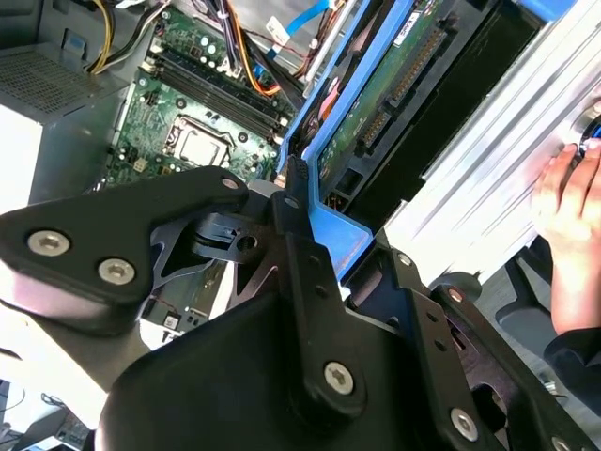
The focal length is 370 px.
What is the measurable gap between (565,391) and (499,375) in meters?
2.335

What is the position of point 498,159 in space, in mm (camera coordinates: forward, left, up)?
(438, -236, 75)

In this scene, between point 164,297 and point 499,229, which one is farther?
point 499,229

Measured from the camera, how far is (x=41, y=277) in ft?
0.202

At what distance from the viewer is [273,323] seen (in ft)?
0.257

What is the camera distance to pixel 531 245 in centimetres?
70.7

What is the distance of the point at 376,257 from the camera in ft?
0.437

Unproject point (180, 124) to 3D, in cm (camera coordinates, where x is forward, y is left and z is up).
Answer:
(41.0, 13.1, 10.8)

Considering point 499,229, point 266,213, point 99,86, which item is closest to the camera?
point 266,213

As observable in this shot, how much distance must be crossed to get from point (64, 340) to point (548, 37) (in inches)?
18.64

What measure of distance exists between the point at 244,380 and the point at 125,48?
400 millimetres

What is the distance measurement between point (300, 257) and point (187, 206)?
0.032 meters

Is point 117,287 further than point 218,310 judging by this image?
No

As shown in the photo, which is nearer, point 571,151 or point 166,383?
point 166,383

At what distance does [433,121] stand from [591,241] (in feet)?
1.420

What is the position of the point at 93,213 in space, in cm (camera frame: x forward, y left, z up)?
(7.8, 4.3, 0.2)

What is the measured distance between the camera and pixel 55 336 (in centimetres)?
6.4

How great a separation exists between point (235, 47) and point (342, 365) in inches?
12.62

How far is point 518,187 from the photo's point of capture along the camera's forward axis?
1.494 feet

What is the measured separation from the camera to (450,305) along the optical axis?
11.5 cm

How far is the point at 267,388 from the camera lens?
6.5 centimetres

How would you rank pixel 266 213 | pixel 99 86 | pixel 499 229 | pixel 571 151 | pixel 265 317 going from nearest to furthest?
pixel 265 317, pixel 266 213, pixel 99 86, pixel 571 151, pixel 499 229

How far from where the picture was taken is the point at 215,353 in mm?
66
